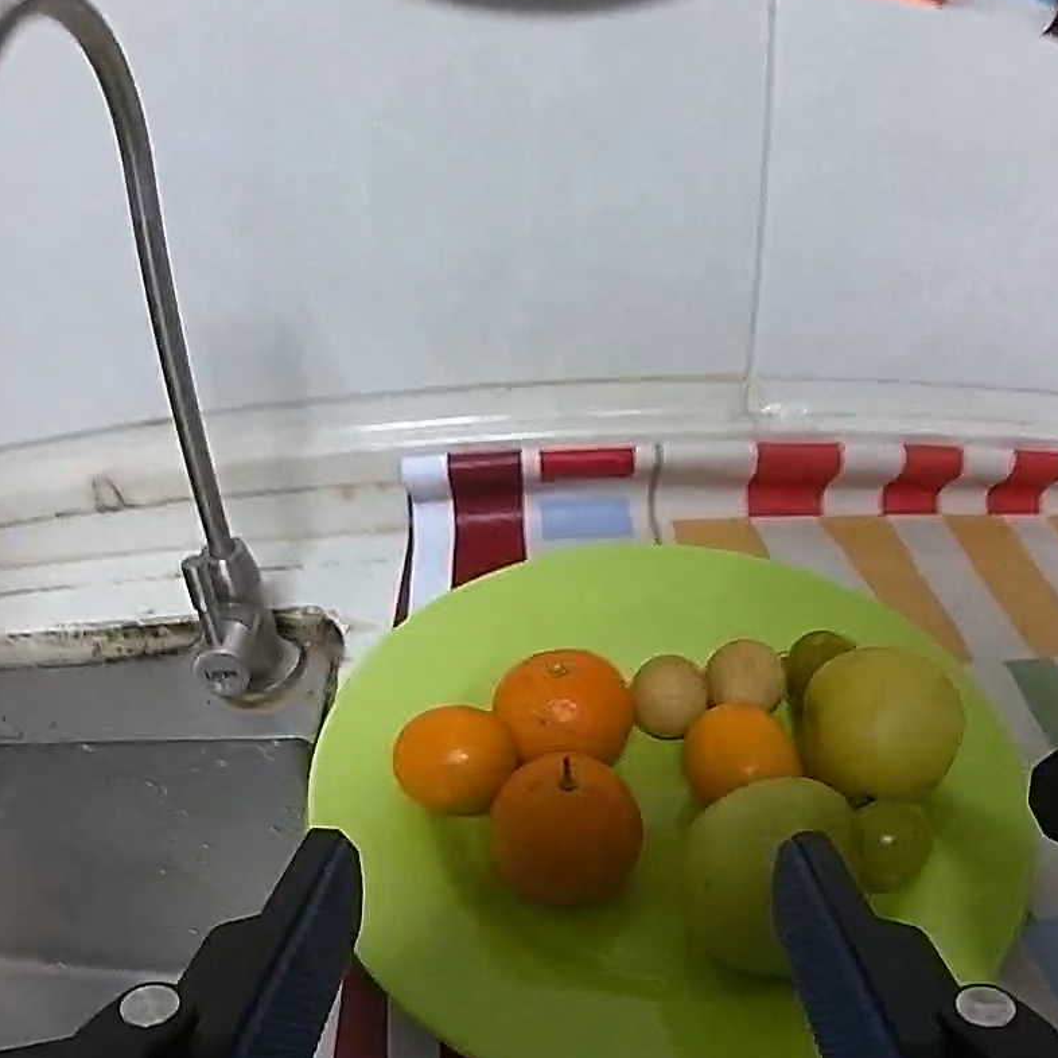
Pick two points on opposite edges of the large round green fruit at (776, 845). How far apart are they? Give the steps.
Real size ≈ 4.8 cm
Opposite edges: (703, 948), (821, 784)
Size in pixels = √((821 - 703)² + (948 - 784)²) = 202 px
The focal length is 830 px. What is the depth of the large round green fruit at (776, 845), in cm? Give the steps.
Distance = focal length · real size / size in pixels = 830 · 4.8 / 202 = 19.7 cm
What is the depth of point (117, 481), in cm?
34.6
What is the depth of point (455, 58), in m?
0.257
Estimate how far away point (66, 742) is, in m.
0.294
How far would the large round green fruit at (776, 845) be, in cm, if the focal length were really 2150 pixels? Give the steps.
Distance = focal length · real size / size in pixels = 2150 · 4.8 / 202 = 51.1 cm
